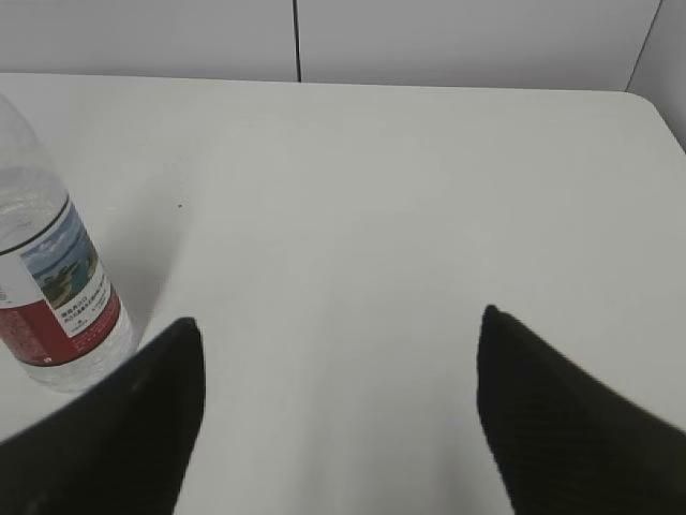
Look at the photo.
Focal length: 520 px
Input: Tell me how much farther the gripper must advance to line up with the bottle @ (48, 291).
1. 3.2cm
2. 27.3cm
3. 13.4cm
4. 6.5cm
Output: 3
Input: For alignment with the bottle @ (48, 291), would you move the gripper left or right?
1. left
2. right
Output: 1
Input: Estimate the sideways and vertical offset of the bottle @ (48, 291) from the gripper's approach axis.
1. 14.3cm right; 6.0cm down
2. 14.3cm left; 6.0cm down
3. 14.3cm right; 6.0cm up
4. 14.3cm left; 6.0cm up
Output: 2
